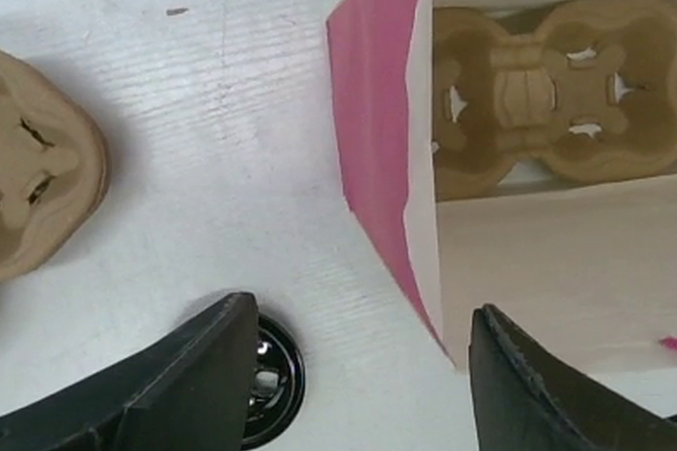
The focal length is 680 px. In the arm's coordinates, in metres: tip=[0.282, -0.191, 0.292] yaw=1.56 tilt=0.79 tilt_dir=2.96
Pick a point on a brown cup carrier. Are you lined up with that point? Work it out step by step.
Brown cup carrier: pixel (560, 92)
Going straight down, the gripper lands at: (305, 213)
Gap right in the image ≈ 0.158 m
Gap up in the image ≈ 0.077 m
Image right, in the arm's axes = (cos(yaw), sin(yaw)) = (cos(1.56), sin(1.56)) = (0.011, 1.000)
Image up, in the arm's axes = (-sin(yaw), cos(yaw)) = (-1.000, 0.011)
Move = gap right × image right + gap up × image up = 0.158 × (0.011, 1.000) + 0.077 × (-1.000, 0.011) = (-0.075, 0.159) m
Target = tip + move = (0.282, -0.191) + (-0.075, 0.159) = (0.207, -0.032) m
Length of the move = √((-0.075)² + 0.159²) = 0.176 m
Lined up (within 0.02 m)? 0.176 ≥ 0.02, so no
